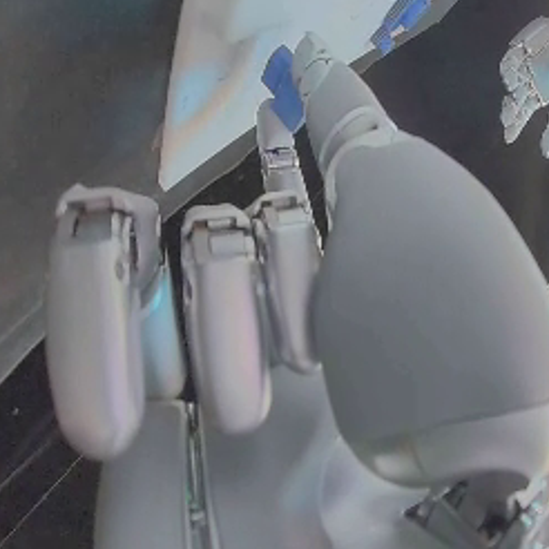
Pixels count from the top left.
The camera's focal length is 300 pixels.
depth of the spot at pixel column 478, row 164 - 872 millimeters
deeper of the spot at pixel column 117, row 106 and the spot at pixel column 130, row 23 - the spot at pixel column 117, row 106
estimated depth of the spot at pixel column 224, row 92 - 137 millimeters
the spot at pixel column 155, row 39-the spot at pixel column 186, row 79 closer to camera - the spot at pixel column 155, row 39
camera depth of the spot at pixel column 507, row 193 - 879 millimeters
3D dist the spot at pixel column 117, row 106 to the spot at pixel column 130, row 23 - 29 millimeters
